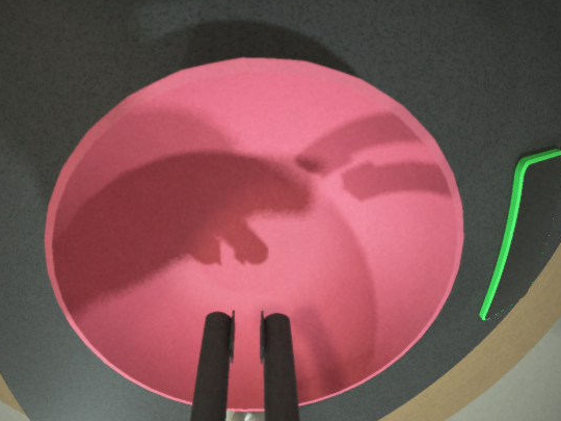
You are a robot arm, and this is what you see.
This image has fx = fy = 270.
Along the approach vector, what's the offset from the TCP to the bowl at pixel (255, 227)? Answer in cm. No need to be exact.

3 centimetres

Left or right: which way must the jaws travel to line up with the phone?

right

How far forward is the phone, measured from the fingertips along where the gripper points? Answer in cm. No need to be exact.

4 centimetres

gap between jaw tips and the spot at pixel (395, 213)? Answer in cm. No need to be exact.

7 centimetres

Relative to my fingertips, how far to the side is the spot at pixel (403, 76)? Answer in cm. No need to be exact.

7 centimetres to the right

